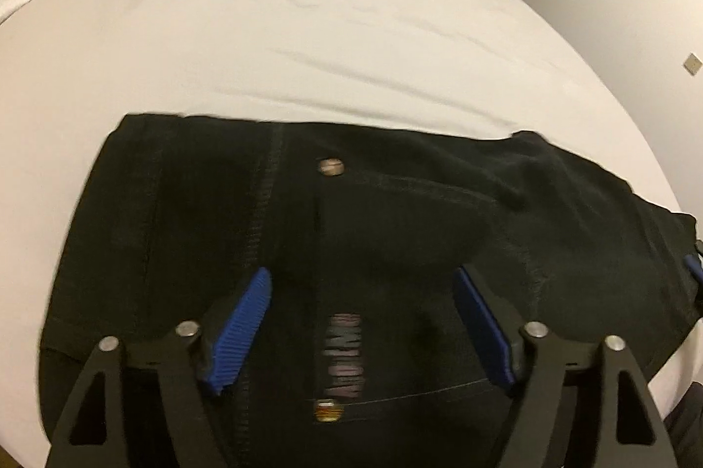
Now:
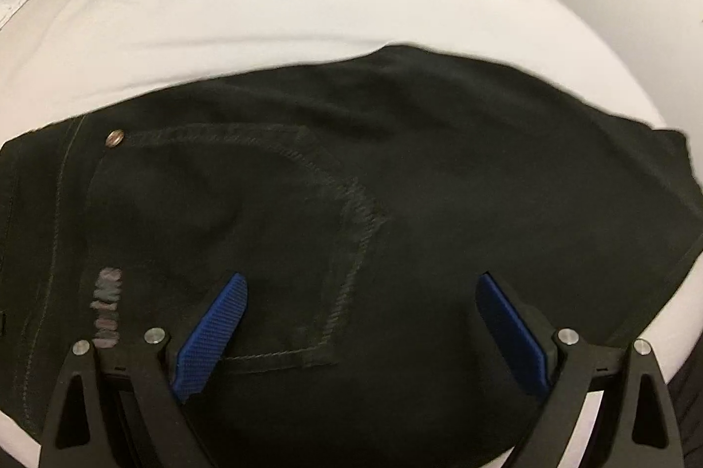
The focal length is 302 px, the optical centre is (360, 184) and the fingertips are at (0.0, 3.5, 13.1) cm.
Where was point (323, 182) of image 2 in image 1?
[509, 247]
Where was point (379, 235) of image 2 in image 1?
[543, 290]
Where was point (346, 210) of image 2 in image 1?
[526, 271]
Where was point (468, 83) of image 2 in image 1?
[570, 174]
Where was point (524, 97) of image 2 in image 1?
[600, 188]
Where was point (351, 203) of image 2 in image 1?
[528, 266]
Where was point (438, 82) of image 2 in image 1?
[560, 172]
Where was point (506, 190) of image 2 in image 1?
[594, 259]
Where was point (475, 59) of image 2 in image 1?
[574, 154]
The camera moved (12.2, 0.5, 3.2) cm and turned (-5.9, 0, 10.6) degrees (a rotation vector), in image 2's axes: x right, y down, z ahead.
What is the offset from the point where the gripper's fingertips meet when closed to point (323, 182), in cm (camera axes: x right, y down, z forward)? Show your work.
Same point in image 1: (509, 247)
Lens distortion: too large to triangulate
Estimated depth: about 14.8 cm
Right of the camera = (x - centre x) * depth / focal length = (323 - 360) * 14.8 / 302 = -1.8 cm
Down from the camera = (y - centre y) * depth / focal length = (182 - 184) * 14.8 / 302 = -0.1 cm
From the fingertips = (right, down, depth) - fingertips = (-1.8, -0.1, 14.8) - (0.0, 3.5, 13.1) = (-1.8, -3.6, 1.7) cm
Between the fingers? no
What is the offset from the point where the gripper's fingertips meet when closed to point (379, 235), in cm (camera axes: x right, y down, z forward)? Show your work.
Same point in image 1: (543, 290)
Lens distortion: too large to triangulate
Estimated depth: about 14.0 cm
Right of the camera = (x - centre x) * depth / focal length = (379 - 360) * 14.0 / 302 = 0.9 cm
Down from the camera = (y - centre y) * depth / focal length = (235 - 184) * 14.0 / 302 = 2.4 cm
From the fingertips = (right, down, depth) - fingertips = (0.9, 2.4, 14.0) - (0.0, 3.5, 13.1) = (0.9, -1.1, 0.9) cm
Between the fingers? maybe
